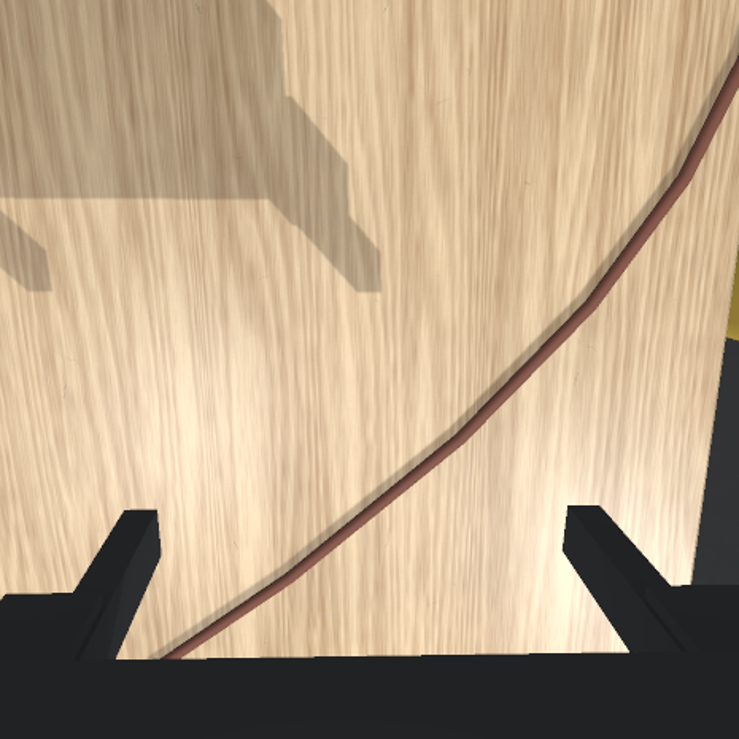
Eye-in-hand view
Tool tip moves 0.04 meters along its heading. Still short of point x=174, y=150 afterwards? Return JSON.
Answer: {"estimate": true}
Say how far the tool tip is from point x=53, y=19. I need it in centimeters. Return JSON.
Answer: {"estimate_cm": 19.1}
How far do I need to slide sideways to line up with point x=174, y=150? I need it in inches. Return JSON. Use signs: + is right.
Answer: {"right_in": -2.4}
